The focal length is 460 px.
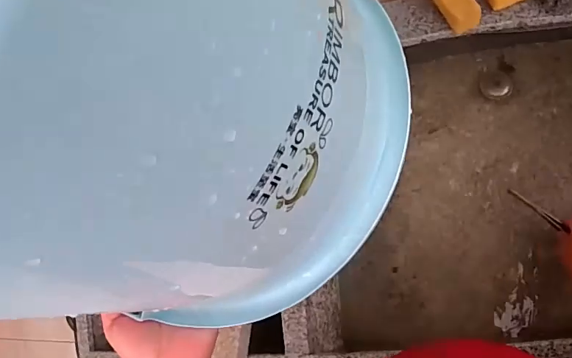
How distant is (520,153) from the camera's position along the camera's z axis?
0.693 m

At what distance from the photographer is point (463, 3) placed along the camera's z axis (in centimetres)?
55.7

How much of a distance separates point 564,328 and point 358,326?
344 mm

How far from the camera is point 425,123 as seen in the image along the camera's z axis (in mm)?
777

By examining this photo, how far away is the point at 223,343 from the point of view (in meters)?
0.657

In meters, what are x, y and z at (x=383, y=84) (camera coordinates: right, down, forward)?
(0.065, -0.066, 0.304)

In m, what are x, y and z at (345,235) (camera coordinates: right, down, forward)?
(0.039, 0.038, 0.299)

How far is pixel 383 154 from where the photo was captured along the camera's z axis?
0.297 m

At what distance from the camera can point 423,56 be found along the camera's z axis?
781mm

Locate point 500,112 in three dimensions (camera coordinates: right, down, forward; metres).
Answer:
(0.363, -0.126, 0.721)

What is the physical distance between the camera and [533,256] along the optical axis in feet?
2.002

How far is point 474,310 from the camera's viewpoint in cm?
64.9

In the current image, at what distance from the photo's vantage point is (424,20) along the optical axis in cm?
62.7
